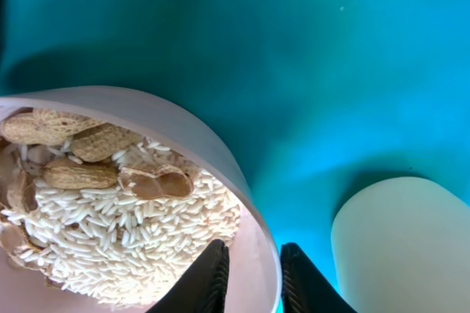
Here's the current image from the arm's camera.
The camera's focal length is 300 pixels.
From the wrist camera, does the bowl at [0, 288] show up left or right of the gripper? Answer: left
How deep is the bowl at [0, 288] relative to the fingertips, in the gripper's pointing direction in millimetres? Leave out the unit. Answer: 6
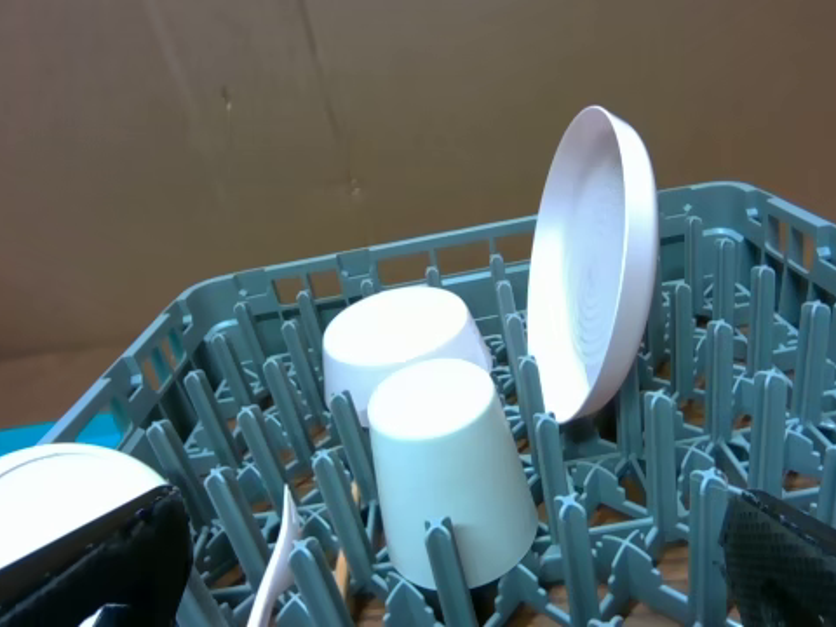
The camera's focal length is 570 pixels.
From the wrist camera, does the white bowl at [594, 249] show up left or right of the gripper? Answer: right
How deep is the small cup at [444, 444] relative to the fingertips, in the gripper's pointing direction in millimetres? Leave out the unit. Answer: 112
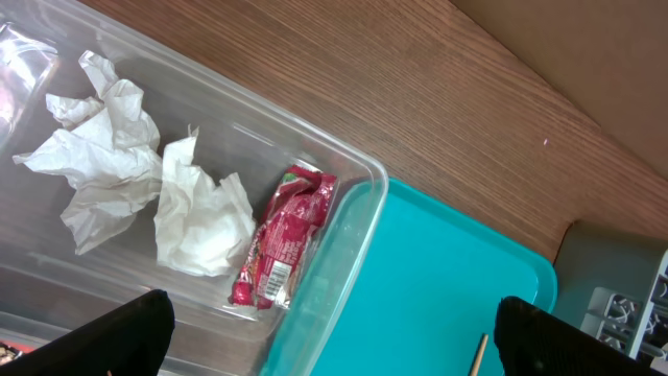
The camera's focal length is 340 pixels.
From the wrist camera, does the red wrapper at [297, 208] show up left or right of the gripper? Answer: left
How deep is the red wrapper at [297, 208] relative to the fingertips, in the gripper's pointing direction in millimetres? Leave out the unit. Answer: 194
